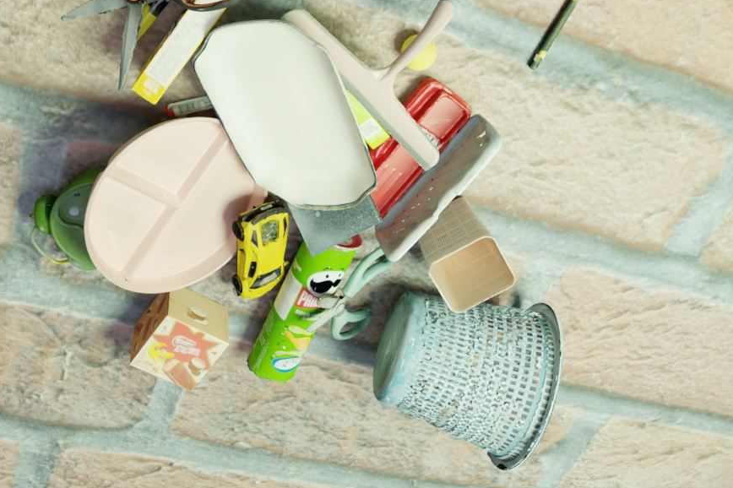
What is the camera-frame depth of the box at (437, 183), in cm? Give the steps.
Edge pixels: (489, 123), (380, 247)
Physical size across the view: about 19.8 cm
Apparent size = sqrt((489 - 380)^2 + (247 - 123)^2) = 165 px
Focal length: about 770 px
Distance from the camera = focal length * physical size / apparent size = 770 * 19.8 / 165 = 92.4 cm
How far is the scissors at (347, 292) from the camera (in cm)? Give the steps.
Edge pixels: (378, 247), (340, 340)
Physical size across the view: about 13.1 cm
Apparent size = sqrt((378 - 340)^2 + (340 - 247)^2) = 100 px
Distance from the camera = focal length * physical size / apparent size = 770 * 13.1 / 100 = 100.9 cm
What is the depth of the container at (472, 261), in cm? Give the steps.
Edge pixels: (448, 204), (497, 295)
Physical size across the view: about 13.1 cm
Apparent size = sqrt((497 - 448)^2 + (295 - 204)^2) = 103 px
Distance from the camera = focal length * physical size / apparent size = 770 * 13.1 / 103 = 97.9 cm
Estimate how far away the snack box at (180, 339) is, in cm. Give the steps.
Edge pixels: (200, 294), (161, 379)
Physical size across the view: about 12.1 cm
Apparent size = sqrt((200 - 161)^2 + (379 - 294)^2) = 94 px
Distance from the camera = focal length * physical size / apparent size = 770 * 12.1 / 94 = 99.1 cm
